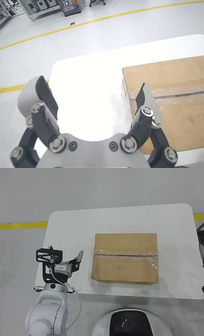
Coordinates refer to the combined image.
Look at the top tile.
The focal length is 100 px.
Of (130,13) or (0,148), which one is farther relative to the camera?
(130,13)

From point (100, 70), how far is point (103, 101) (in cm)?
18.4

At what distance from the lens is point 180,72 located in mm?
282

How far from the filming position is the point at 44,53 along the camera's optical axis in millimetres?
1696

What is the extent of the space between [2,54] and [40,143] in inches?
113.09

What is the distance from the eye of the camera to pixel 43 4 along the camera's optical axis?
232.6 centimetres

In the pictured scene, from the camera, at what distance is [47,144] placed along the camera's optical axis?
0.061m

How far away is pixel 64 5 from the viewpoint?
2175 mm

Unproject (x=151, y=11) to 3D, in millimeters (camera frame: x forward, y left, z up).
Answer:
(1863, -1010, 1460)

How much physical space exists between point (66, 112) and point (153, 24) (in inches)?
79.07

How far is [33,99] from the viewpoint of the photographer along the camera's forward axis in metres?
0.077

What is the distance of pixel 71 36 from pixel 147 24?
1.467m

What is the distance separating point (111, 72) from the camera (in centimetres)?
52.9

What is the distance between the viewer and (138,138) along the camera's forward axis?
67 mm

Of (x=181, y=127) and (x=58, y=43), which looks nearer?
(x=181, y=127)

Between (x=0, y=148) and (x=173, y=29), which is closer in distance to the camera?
(x=0, y=148)

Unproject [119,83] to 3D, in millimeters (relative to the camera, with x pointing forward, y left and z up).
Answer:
(487, -87, 3)
